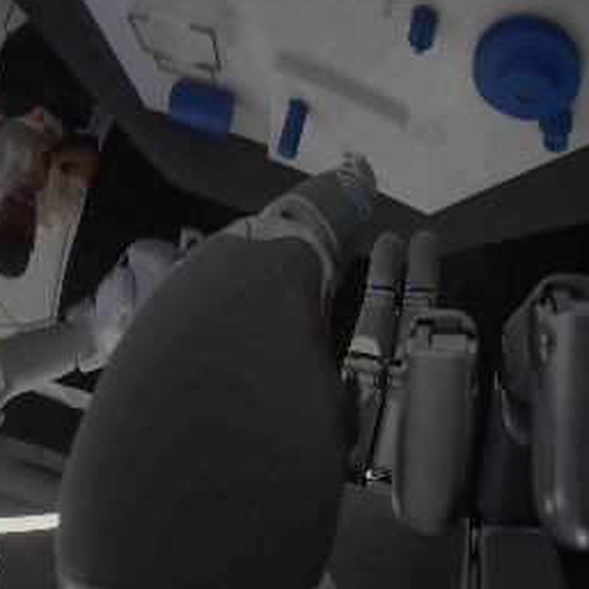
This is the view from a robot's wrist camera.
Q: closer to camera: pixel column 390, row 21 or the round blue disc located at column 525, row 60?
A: The round blue disc located at column 525, row 60.
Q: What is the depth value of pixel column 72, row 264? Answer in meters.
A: About 1.272 meters.
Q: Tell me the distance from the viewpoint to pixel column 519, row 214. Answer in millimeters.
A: About 285 millimeters.
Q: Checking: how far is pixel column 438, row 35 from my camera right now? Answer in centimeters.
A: About 14.1 centimeters.
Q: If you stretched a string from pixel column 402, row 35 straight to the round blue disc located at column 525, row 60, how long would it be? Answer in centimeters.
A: About 7.2 centimeters.
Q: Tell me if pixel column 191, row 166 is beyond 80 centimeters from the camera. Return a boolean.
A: False
